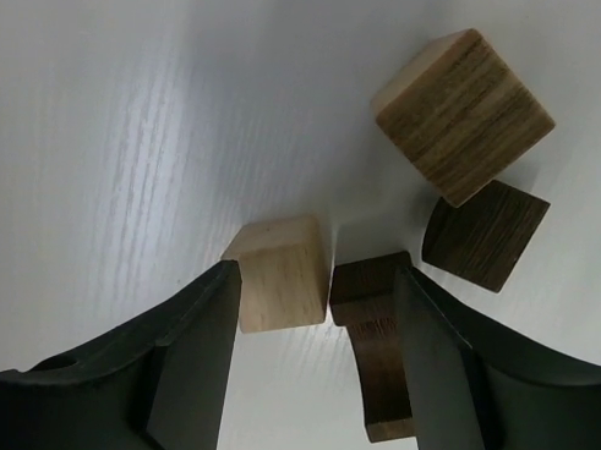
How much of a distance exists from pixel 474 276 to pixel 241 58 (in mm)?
109

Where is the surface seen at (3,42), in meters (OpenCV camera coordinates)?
(-0.105, -0.065, 0.170)

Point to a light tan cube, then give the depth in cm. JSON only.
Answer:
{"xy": [278, 274], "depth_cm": 15.4}

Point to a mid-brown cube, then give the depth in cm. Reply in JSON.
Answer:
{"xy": [465, 114], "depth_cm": 10.6}

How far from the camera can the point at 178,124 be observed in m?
0.173

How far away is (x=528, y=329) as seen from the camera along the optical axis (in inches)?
7.25

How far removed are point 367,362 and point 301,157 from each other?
8.0cm

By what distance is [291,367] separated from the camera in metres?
0.202

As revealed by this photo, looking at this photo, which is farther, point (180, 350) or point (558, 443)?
point (180, 350)

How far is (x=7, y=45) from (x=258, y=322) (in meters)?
0.131

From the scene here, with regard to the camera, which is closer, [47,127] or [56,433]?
[56,433]

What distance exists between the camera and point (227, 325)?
0.138 metres

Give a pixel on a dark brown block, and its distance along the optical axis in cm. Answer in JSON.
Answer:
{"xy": [485, 236], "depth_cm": 15.7}

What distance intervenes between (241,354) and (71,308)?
0.240 feet

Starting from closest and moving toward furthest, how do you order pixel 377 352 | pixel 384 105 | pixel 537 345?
pixel 537 345 → pixel 384 105 → pixel 377 352

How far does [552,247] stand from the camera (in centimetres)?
17.2

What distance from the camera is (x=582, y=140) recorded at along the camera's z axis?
6.26 inches

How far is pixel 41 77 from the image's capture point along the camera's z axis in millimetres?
173

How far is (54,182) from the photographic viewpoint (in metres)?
0.186

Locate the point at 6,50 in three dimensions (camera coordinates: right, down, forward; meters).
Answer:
(-0.104, -0.062, 0.171)
